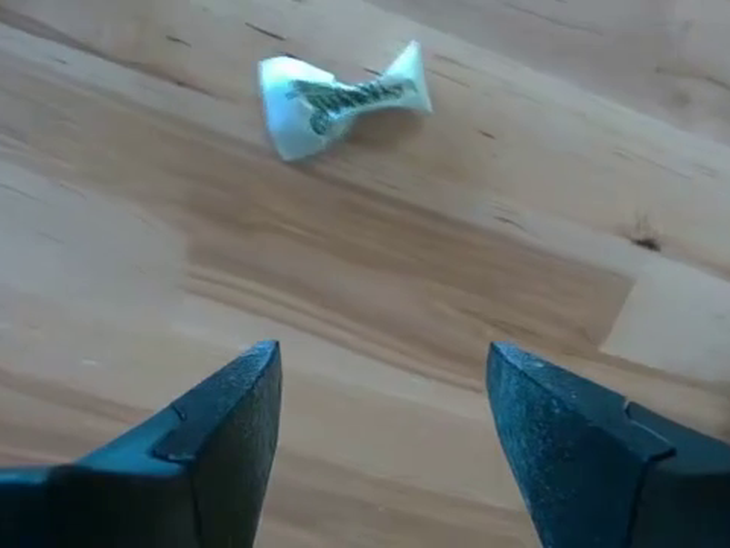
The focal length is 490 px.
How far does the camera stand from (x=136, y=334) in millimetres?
188

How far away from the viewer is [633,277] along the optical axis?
204 millimetres

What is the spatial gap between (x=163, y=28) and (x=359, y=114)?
0.237ft

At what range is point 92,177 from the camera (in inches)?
6.77

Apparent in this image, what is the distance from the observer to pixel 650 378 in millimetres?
217

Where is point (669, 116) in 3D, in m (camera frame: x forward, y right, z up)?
(0.190, 0.114, 0.059)

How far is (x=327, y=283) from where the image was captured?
19.1 centimetres

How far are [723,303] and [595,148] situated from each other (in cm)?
8.9

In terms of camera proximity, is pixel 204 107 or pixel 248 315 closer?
pixel 204 107

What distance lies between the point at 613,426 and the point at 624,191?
15.2cm

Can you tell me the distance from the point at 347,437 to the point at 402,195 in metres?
0.103

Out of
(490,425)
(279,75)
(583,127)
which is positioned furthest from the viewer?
(490,425)

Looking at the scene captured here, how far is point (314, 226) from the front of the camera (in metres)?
0.185

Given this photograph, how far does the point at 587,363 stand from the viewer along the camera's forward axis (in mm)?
212

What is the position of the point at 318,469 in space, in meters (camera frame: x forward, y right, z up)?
(0.211, -0.020, -0.084)

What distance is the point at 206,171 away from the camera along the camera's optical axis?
0.176 m

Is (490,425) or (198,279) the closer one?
(198,279)

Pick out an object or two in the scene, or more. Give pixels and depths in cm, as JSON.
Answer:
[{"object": "single stray sachet", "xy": [339, 98], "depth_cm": 16.4}]
